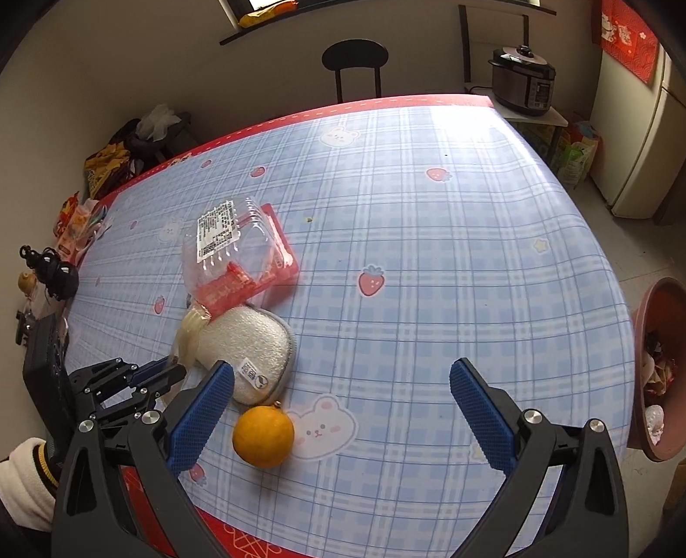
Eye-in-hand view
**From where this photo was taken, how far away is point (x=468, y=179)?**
roughly 0.278 m

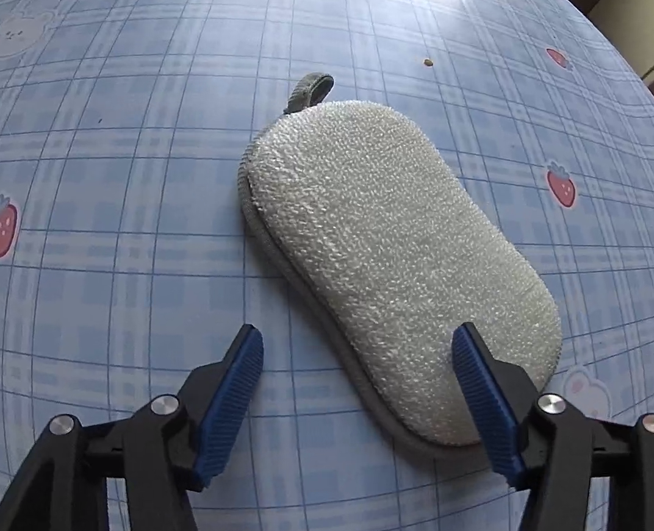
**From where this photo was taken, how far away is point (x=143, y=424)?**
roughly 0.070 m

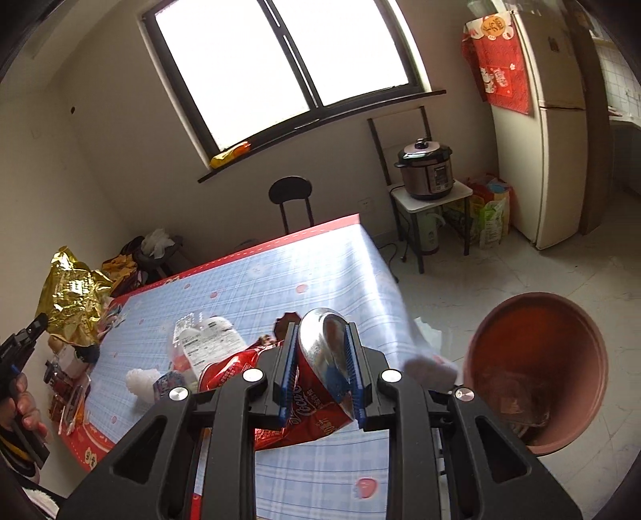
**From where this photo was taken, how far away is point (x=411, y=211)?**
roughly 1.126 m

